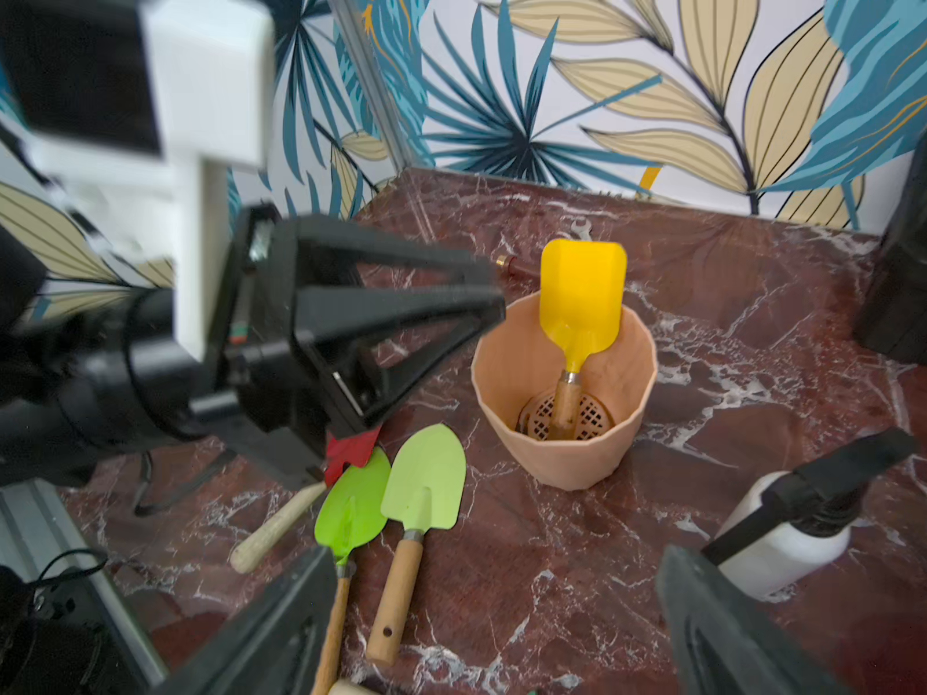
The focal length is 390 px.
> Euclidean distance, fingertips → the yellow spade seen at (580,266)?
25.1 centimeters.
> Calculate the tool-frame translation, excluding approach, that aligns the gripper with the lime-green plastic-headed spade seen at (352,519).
The alignment correction needed for the lime-green plastic-headed spade seen at (352,519) in the end effector's frame is 13.3 centimeters left and 20.8 centimeters down.
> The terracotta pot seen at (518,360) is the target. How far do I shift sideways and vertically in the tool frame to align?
In the gripper's own frame, pointing the fingers straight at the terracotta pot seen at (518,360) calls for a shift of 2.0 centimeters right and 9.5 centimeters down.
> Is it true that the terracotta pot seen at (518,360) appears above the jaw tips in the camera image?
Yes.
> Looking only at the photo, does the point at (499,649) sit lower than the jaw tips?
Yes.
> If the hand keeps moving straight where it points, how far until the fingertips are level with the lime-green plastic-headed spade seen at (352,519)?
The lime-green plastic-headed spade seen at (352,519): 18.9 centimeters.
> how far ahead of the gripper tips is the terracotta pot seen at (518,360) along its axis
About 26.6 centimeters.
